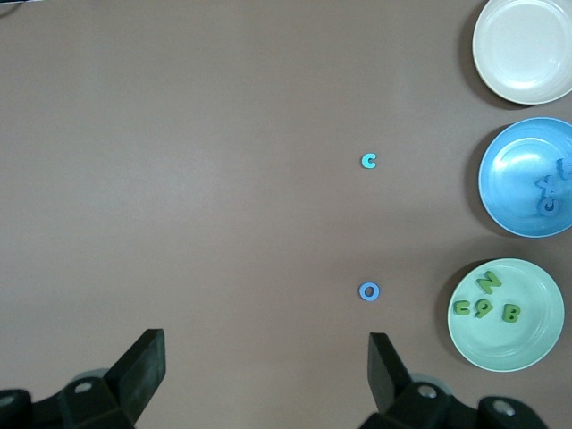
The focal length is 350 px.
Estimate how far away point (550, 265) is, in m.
0.600
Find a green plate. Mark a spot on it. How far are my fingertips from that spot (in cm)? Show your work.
Where the fingertips would meet: pixel (267, 349), depth ≈ 16.4 cm
Green plate: pixel (505, 319), depth ≈ 59.6 cm
Ahead = object depth − fingertip depth = 59.6 − 16.4 = 43.2 cm
Right of the fingertips ≈ 38.6 cm
Down from the fingertips ≈ 11.4 cm
Straight-line distance = √(ahead² + right² + down²) = √(43.2² + 38.6² + 11.4²) = 59.0 cm
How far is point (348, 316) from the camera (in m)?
0.608
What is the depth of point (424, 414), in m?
0.094
